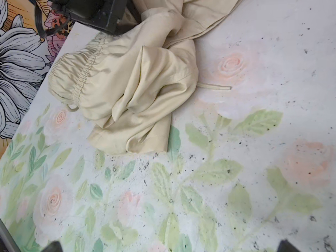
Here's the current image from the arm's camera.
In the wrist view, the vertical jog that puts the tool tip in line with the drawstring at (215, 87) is 2 millimetres up.
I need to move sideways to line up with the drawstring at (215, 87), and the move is 67 millimetres right.
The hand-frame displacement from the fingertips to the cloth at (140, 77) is 32 millimetres left, 22 millimetres up and 200 millimetres forward.
